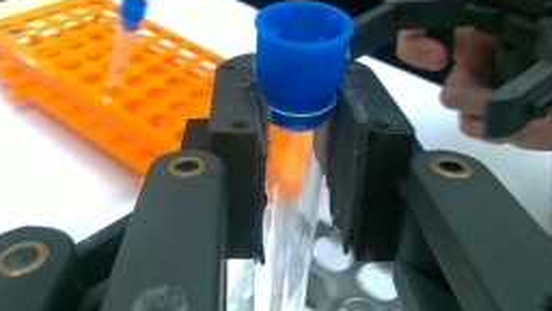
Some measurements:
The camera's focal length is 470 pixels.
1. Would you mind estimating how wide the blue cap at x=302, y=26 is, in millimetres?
17 mm
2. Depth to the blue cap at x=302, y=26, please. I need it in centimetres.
9.3 cm
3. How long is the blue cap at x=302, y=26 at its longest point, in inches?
1.0 in
